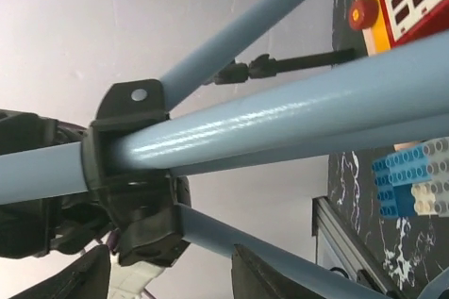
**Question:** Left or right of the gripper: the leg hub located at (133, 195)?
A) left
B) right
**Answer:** A

